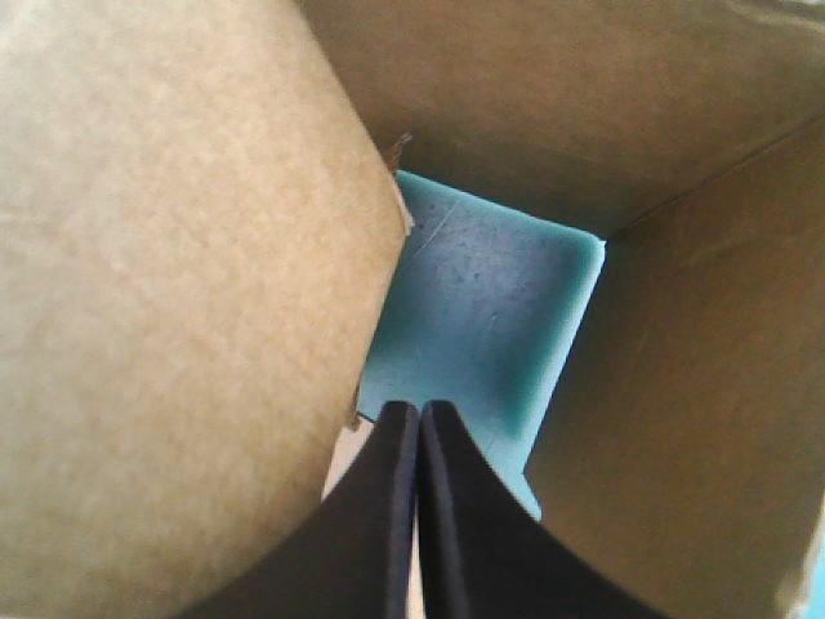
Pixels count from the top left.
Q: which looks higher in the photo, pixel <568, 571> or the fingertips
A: The fingertips.
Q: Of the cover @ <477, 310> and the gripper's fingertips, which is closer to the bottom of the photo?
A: The gripper's fingertips.
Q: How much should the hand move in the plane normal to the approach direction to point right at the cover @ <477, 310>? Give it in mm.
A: Right by 27 millimetres, down by 36 millimetres.
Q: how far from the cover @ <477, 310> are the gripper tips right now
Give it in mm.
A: About 154 millimetres.
